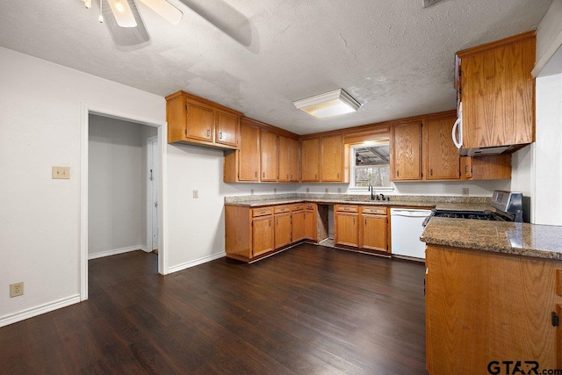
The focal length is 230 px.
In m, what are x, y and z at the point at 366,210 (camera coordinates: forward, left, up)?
(3.92, -1.49, -0.40)

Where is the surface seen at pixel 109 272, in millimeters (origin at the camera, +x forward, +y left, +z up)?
(3098, 2362, -1172)

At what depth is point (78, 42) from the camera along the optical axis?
1.87 metres

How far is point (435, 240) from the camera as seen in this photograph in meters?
1.26

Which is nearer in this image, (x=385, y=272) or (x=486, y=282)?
(x=486, y=282)

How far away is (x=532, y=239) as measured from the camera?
123 cm

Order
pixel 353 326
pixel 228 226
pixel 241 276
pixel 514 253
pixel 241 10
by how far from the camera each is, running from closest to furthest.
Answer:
pixel 514 253, pixel 241 10, pixel 353 326, pixel 241 276, pixel 228 226

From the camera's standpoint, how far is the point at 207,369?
146 cm

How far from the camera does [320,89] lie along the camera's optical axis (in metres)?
2.74

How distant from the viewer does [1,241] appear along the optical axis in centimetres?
195

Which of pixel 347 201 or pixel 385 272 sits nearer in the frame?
pixel 385 272

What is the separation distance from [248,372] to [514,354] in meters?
1.42

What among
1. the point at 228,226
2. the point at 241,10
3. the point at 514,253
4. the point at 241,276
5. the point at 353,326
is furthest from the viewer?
the point at 228,226

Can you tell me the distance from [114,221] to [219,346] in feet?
11.2

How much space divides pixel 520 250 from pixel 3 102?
12.5 feet

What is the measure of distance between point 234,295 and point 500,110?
294 cm

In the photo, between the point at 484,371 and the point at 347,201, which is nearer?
the point at 484,371

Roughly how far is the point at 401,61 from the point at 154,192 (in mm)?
4158

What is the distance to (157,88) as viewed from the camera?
2.76 meters

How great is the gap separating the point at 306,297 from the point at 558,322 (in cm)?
179

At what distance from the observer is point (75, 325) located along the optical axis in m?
1.94

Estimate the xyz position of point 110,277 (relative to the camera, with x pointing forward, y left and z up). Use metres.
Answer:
(2.95, 2.24, -1.17)

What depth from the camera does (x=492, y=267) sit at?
1150 millimetres
